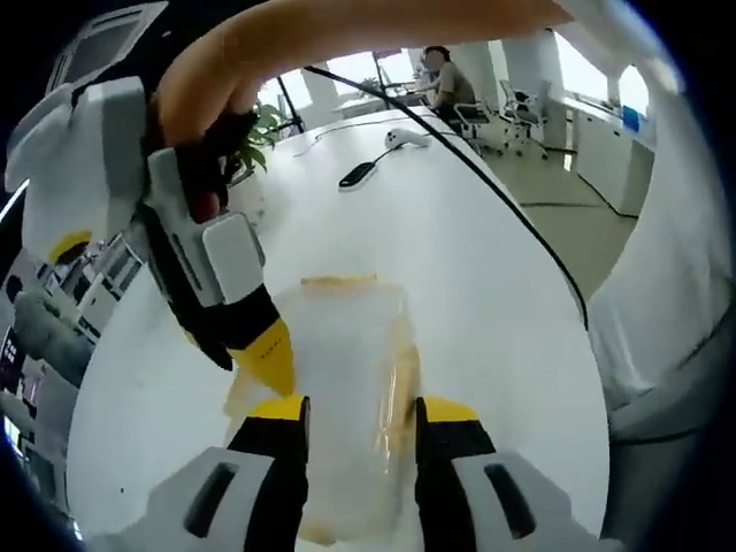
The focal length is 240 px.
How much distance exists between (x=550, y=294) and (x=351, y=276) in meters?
0.228

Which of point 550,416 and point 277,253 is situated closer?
point 550,416

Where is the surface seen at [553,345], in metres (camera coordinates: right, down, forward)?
(0.170, 0.053, 0.164)

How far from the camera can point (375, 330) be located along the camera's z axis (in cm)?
23.2

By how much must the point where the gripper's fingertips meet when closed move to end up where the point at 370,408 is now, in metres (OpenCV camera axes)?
(0.008, 0.050, 0.056)

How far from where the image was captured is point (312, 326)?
256 millimetres

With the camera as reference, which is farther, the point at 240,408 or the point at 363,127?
the point at 363,127

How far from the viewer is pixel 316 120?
338.7 centimetres

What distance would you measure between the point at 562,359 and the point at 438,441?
0.169 meters

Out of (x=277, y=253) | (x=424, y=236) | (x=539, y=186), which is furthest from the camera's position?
(x=539, y=186)

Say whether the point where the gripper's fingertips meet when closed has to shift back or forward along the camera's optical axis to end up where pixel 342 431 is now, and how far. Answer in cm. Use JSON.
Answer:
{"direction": "forward", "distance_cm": 4.8}

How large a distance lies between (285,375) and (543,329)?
21.5cm

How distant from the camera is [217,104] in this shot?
2.37 inches

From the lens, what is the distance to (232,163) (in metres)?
0.380

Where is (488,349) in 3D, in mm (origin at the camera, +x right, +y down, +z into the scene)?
(107, 55, 185)

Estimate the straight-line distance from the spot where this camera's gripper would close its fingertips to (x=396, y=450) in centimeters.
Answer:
8.3

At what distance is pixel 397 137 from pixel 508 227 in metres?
0.454

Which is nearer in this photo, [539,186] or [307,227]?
[307,227]

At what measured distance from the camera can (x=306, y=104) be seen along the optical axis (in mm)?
3223

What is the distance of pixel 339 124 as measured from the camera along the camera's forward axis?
120.3 centimetres

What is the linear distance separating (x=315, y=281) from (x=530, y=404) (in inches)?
10.64

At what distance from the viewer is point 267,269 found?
353mm

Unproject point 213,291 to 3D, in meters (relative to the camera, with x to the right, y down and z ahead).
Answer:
(-0.058, 0.002, 0.081)

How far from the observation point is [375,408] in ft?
0.590

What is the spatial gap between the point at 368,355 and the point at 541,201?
6.845 ft

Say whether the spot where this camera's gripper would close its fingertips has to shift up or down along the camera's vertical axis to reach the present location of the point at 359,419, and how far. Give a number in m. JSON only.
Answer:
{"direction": "down", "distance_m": 0.058}

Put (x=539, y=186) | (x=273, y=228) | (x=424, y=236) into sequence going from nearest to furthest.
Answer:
(x=424, y=236) < (x=273, y=228) < (x=539, y=186)
